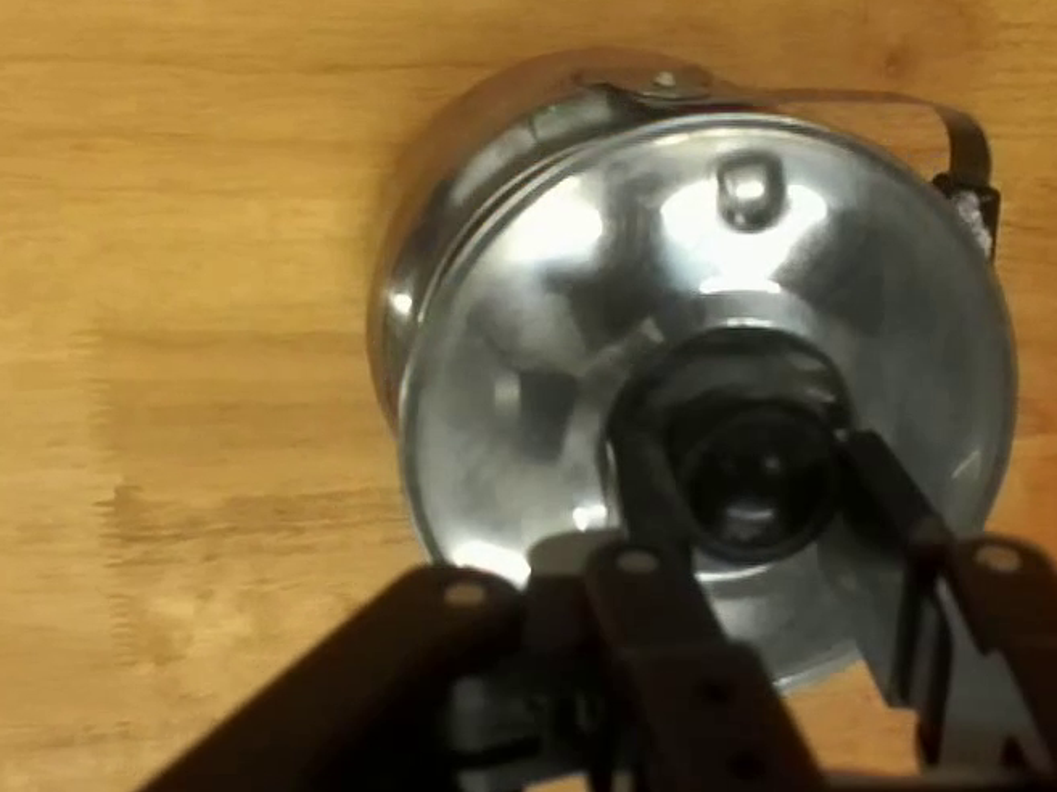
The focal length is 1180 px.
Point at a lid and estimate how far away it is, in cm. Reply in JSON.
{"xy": [721, 218], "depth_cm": 16.5}
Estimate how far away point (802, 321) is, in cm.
17.1
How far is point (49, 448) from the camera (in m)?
0.309
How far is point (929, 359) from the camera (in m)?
0.180
